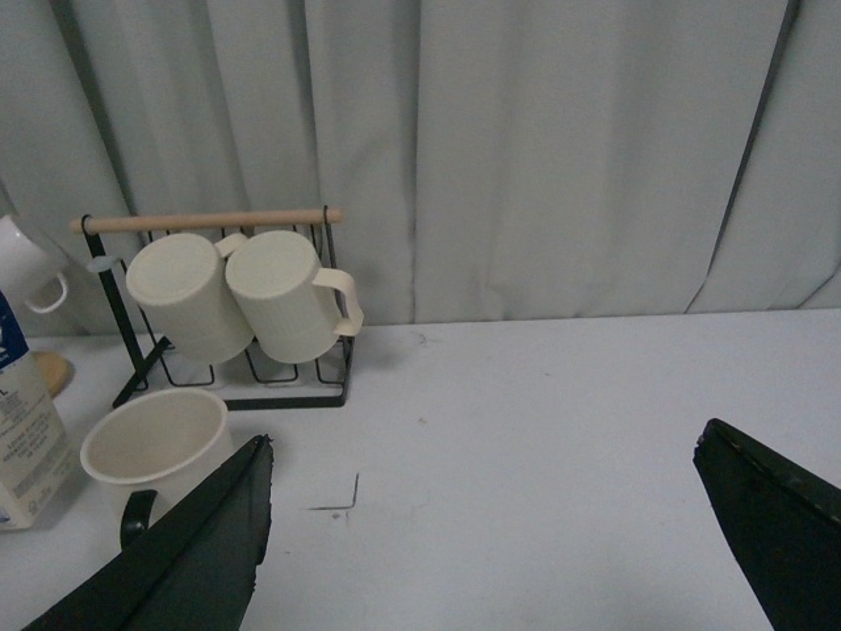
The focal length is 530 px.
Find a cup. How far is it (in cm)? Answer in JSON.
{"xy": [279, 281], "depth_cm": 41.1}
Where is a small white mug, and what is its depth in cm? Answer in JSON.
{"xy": [30, 263], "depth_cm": 46.0}
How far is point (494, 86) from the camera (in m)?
0.461
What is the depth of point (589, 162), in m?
0.508
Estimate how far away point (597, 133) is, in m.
0.492
